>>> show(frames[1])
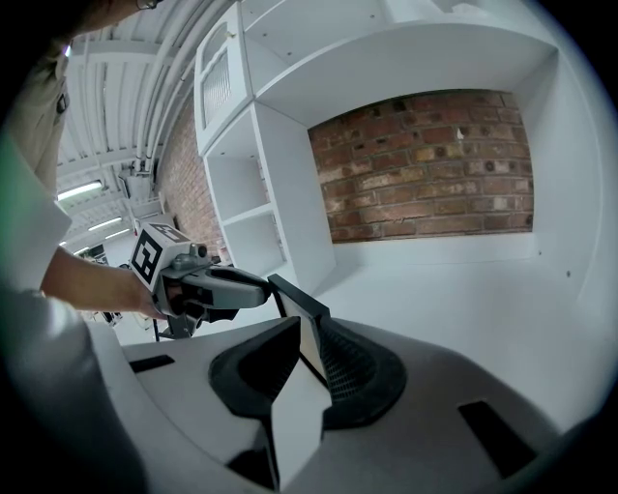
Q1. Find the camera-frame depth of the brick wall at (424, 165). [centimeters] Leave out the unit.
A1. 36.0

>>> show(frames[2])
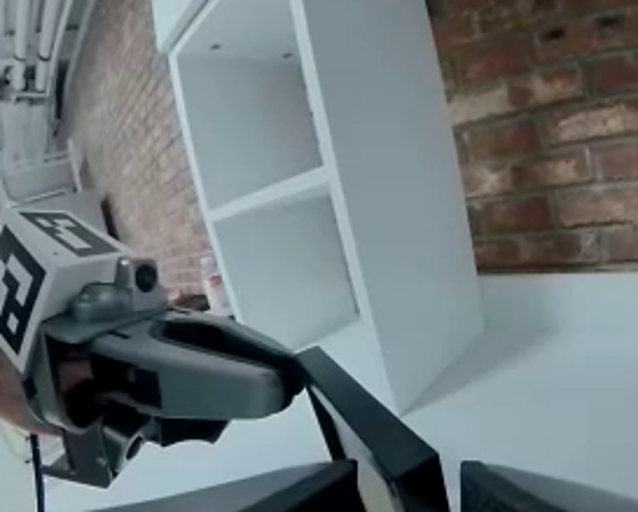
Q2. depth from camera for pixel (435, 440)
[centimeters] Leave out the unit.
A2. 28.8

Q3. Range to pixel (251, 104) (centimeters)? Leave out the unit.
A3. 56.7

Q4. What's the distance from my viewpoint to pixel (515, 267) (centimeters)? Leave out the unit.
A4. 50.9

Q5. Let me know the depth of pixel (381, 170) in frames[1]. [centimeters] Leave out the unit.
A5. 43.6

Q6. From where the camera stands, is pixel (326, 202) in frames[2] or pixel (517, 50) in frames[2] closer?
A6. pixel (517, 50) in frames[2]

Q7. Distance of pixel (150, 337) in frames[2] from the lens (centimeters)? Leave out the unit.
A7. 19.1

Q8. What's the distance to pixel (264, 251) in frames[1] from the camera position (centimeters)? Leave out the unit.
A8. 60.4

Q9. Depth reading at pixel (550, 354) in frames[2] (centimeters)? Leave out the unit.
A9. 35.4

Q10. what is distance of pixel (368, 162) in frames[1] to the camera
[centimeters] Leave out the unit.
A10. 44.6

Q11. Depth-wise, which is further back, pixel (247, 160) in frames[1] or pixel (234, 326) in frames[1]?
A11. pixel (247, 160) in frames[1]

